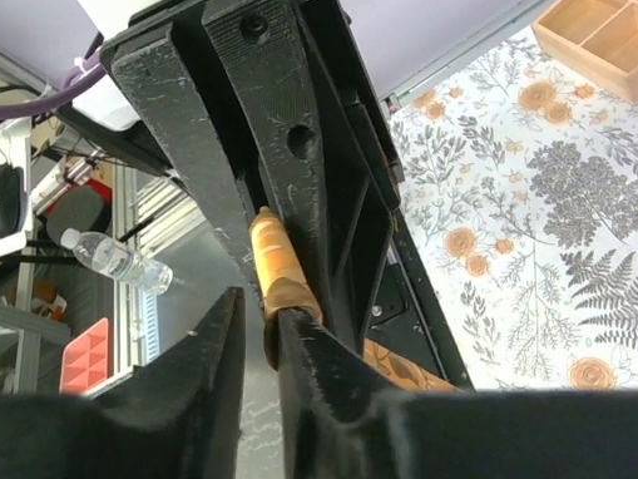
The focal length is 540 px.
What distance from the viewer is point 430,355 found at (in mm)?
689

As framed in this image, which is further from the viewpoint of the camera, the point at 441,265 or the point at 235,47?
the point at 441,265

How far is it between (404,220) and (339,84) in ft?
1.989

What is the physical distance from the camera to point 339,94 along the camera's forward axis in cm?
18.5

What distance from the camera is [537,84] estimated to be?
0.747 m

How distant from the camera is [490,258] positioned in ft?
2.265

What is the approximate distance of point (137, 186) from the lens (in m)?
1.232

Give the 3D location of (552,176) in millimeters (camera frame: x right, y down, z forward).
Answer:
(281, -78, 687)

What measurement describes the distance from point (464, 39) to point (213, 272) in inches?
22.34

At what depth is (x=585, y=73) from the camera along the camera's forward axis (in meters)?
0.699

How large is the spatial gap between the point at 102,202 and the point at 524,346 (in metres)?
1.499

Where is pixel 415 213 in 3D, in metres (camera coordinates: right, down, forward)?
(0.132, -0.036, 0.775)

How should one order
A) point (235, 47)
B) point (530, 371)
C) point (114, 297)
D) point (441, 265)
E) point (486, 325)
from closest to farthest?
point (235, 47), point (530, 371), point (486, 325), point (441, 265), point (114, 297)

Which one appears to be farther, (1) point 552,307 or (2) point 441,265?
(2) point 441,265

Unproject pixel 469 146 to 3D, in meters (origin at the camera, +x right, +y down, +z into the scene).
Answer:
(0.205, -0.129, 0.769)

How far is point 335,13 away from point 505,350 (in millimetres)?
547

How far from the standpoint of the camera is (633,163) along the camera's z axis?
640 millimetres

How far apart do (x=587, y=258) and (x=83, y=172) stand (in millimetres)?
1244

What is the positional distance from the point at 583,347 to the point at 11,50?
2.665 feet

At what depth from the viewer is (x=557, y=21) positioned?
2.334ft

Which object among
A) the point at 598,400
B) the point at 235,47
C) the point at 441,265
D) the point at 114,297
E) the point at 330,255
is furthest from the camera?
the point at 114,297

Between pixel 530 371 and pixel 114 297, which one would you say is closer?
pixel 530 371

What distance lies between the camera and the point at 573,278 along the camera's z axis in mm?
628
